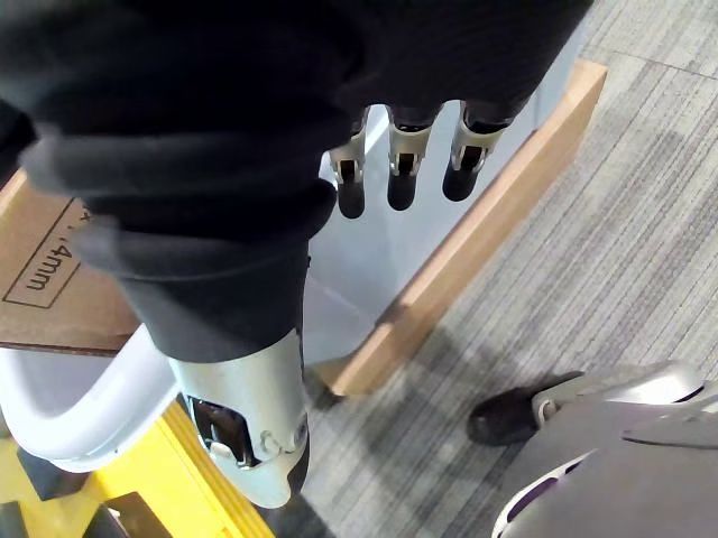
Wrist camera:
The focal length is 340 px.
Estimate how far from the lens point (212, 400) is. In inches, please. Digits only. 2.5
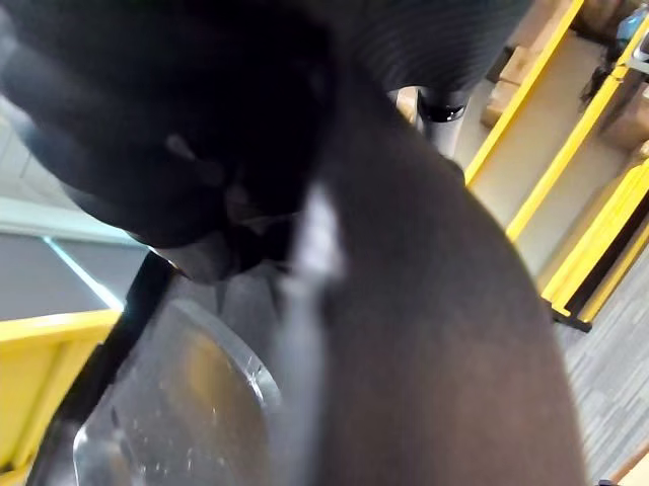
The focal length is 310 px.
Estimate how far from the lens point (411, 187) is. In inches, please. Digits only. 2.1
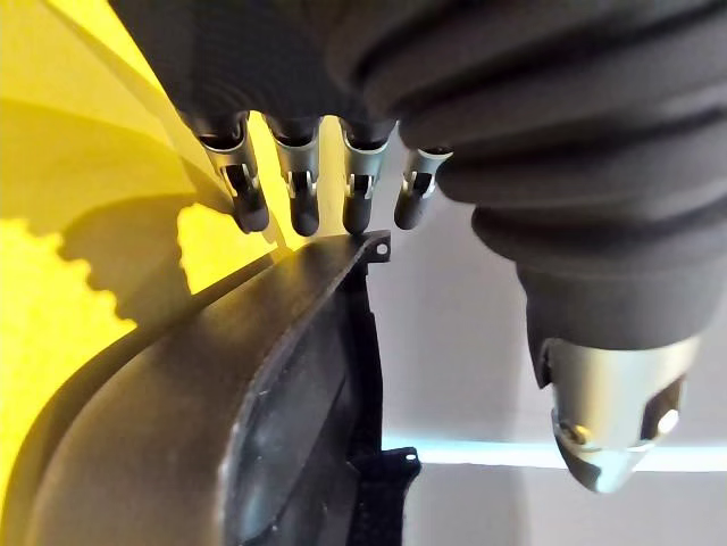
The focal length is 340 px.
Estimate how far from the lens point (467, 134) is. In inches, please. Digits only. 2.4
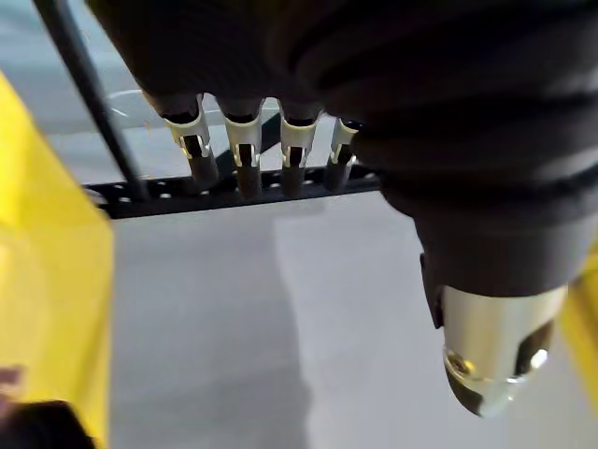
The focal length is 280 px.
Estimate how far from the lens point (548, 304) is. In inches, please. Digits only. 3.7
